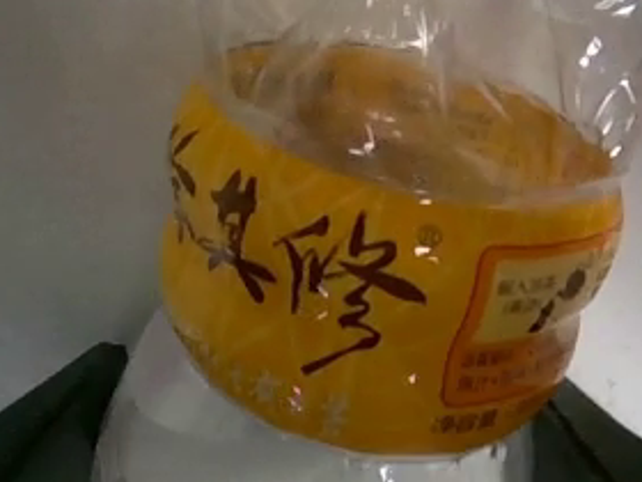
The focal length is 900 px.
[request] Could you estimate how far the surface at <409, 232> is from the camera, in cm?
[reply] 8.3
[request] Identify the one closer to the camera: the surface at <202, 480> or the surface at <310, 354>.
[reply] surface at <310, 354>
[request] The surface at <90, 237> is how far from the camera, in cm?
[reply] 13.6
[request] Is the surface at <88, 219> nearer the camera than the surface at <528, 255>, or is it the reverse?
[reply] surface at <528, 255>
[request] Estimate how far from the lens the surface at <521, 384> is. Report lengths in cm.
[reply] 9.4
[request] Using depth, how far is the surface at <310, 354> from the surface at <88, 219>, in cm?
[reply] 5.9
